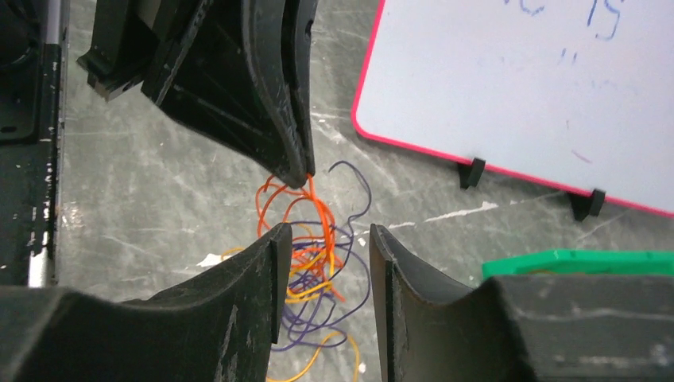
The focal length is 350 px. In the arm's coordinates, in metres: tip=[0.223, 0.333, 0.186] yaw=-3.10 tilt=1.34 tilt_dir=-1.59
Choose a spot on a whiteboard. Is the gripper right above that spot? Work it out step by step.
Whiteboard: at (525, 83)
Where the gripper would land: (285, 298)
Error right in the picture: about 0.229 m
Error up in the picture: about 0.216 m
Picture right, in the arm's axes = (cos(yaw), sin(yaw)) = (cos(-3.10), sin(-3.10)) = (-0.999, -0.042)
Picture up, in the arm's axes = (-sin(yaw), cos(yaw)) = (0.042, -0.999)
Move = error right * picture right + error up * picture up = 0.229 * (-0.999, -0.042) + 0.216 * (0.042, -0.999) = (-0.220, -0.225) m
New position = tip + move = (0.223, 0.333) + (-0.220, -0.225) = (0.003, 0.108) m
Distance to move = sqrt((-0.220)^2 + (-0.225)^2) = 0.315 m
Lined up (within 0.02 m)? 0.315 >= 0.02, so no
